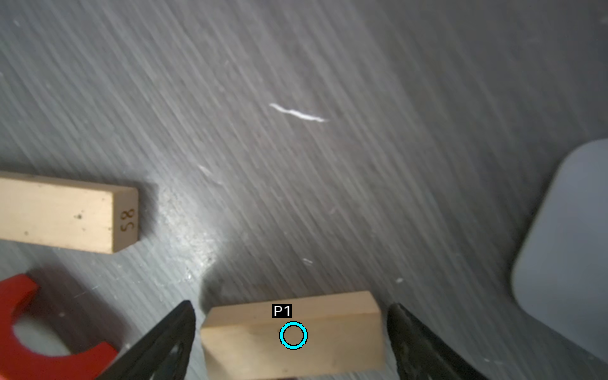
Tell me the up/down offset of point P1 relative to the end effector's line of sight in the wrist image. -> I'd say 2 mm down.
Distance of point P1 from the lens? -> Approximately 88 mm.
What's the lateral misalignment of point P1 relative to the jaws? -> I'd say 1 mm to the right.
